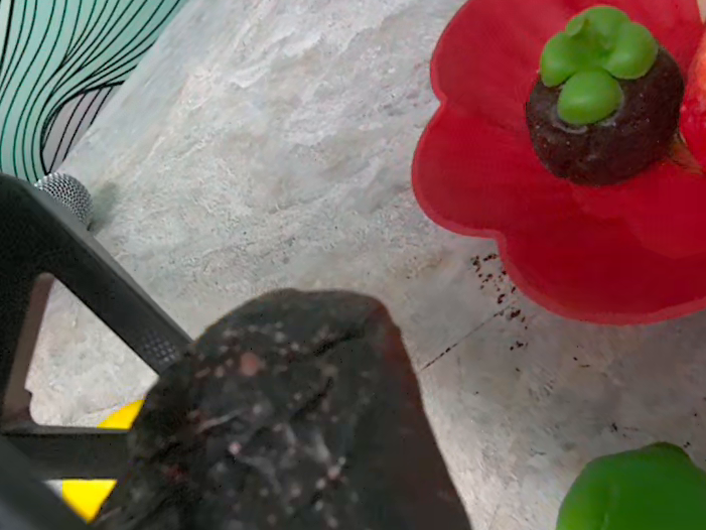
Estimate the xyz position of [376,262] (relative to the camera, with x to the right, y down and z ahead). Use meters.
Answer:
(0.011, 0.001, 0.373)

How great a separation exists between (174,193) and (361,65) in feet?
0.522

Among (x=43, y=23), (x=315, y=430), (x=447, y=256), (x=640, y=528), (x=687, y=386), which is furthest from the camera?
(x=43, y=23)

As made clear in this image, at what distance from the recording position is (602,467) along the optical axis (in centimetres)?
21.6

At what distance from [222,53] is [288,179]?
0.197m

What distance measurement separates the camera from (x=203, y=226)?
468mm

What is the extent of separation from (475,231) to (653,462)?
0.108m

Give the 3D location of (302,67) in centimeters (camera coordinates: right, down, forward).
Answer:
(-4.0, -13.3, 52.0)

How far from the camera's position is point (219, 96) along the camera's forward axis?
0.559 meters

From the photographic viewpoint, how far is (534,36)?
369 millimetres

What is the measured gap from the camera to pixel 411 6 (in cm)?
49.3

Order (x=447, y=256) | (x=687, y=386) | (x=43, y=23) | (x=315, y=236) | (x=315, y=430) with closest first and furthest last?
(x=315, y=430)
(x=687, y=386)
(x=447, y=256)
(x=315, y=236)
(x=43, y=23)

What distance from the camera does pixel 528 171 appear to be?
1.114ft

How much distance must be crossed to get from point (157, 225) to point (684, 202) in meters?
0.341

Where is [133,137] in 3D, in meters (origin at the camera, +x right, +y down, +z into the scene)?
(-0.192, -0.101, 0.591)

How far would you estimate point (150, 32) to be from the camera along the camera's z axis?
2.416 feet

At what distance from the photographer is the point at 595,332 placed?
0.290 meters

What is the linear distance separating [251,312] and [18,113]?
2.185ft

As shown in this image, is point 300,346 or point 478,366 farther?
point 478,366

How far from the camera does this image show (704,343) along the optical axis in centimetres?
26.8

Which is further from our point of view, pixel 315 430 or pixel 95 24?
pixel 95 24

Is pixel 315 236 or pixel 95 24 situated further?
pixel 95 24
